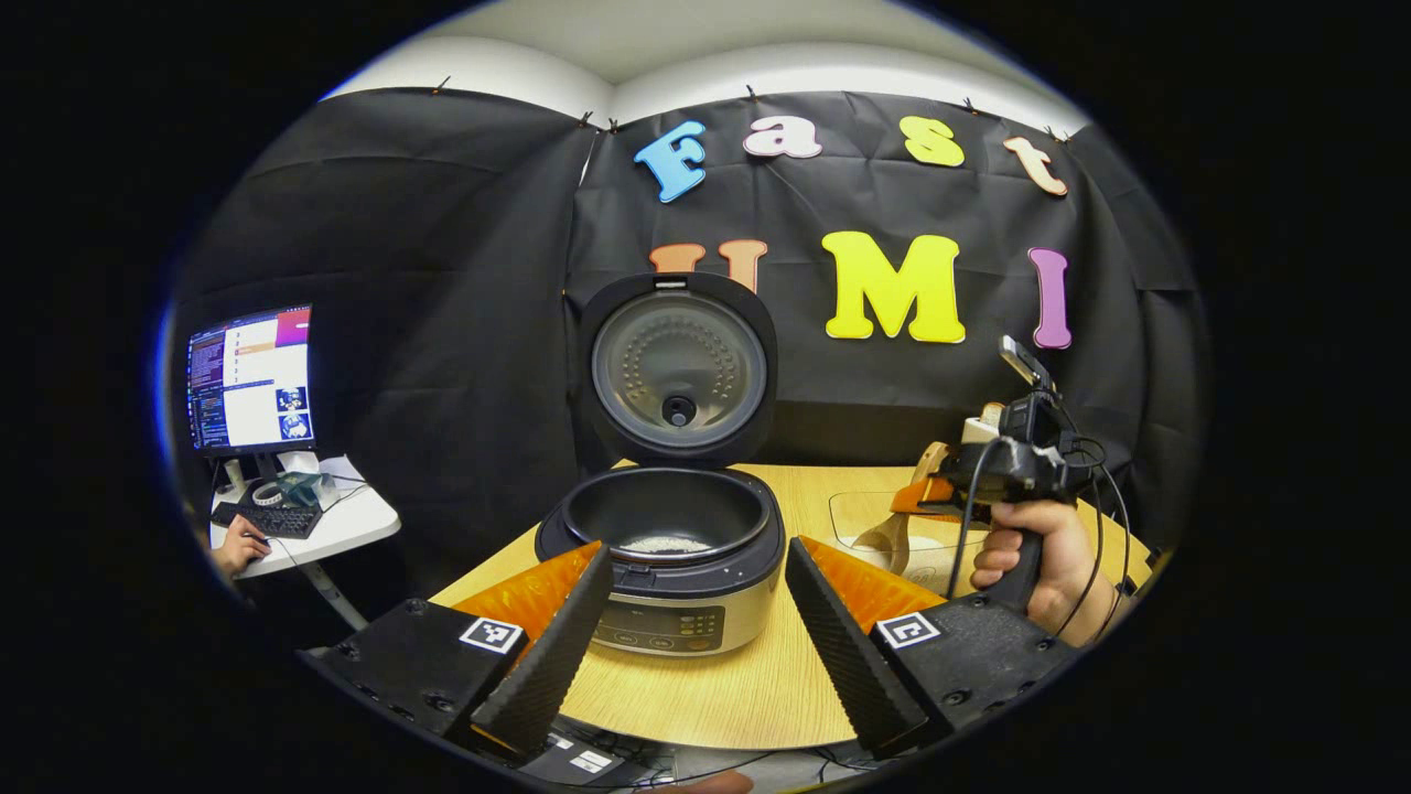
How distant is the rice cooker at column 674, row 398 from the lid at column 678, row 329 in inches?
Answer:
3.4
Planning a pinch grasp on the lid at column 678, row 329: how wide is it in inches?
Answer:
8.1
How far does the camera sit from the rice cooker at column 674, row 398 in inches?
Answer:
15.0
